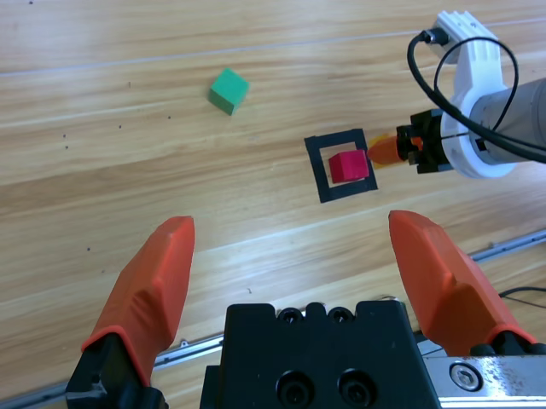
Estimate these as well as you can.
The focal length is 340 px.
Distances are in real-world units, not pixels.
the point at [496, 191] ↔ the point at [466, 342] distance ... 60.1 centimetres
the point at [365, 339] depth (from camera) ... 7.4 centimetres
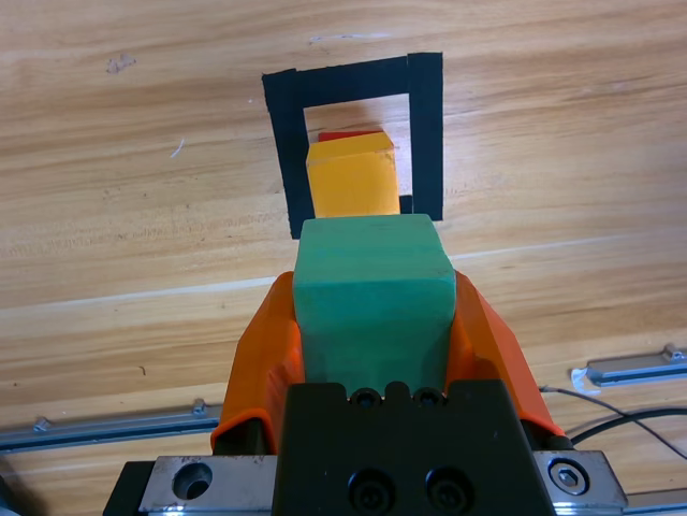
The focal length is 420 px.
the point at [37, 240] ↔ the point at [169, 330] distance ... 10.5 centimetres
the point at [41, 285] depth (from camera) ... 29.4 centimetres
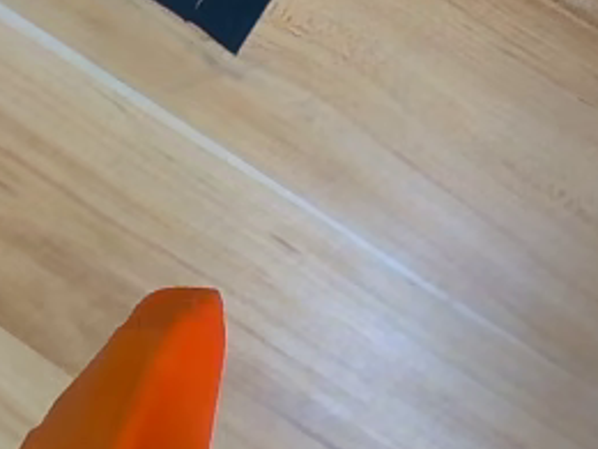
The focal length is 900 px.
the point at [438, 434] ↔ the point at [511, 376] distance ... 3.0 centimetres
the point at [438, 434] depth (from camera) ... 28.0 centimetres
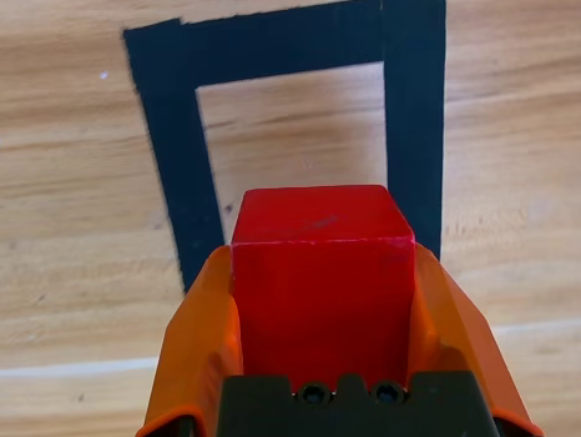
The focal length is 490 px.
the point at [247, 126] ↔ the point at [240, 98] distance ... 1.0 centimetres
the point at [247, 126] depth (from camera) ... 17.0 centimetres
